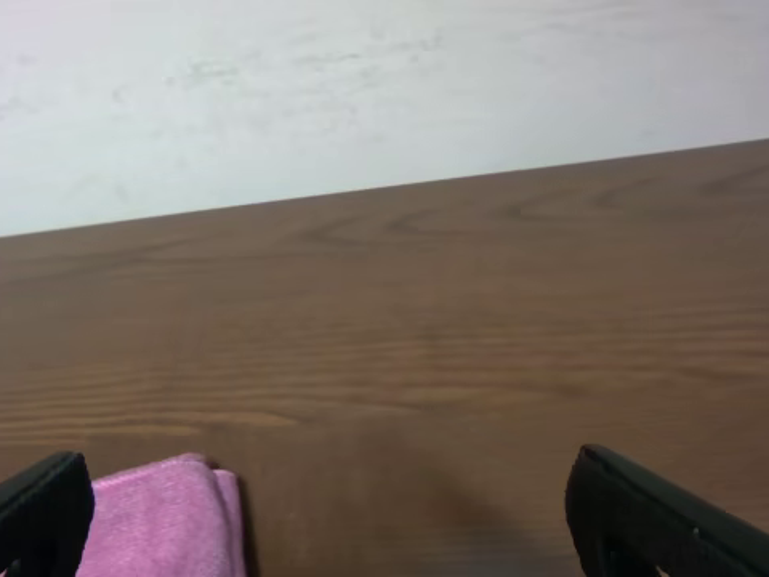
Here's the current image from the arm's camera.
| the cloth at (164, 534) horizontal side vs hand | left |
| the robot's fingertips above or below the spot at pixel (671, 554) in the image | above |
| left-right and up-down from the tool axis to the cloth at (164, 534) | 7.2 cm left, then 13.7 cm down |
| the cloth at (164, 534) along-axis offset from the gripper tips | 9.6 cm |
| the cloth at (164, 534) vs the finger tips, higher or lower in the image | lower |
